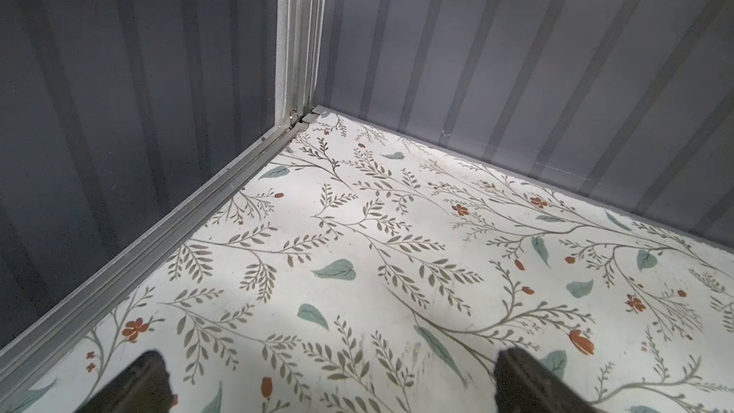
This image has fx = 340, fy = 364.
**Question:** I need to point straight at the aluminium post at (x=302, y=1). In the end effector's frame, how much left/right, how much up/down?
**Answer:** left: 3.0 centimetres / up: 7.4 centimetres

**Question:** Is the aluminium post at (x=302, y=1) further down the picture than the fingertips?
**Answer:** no

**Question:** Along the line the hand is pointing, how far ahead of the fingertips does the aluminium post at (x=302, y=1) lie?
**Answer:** 37.6 centimetres

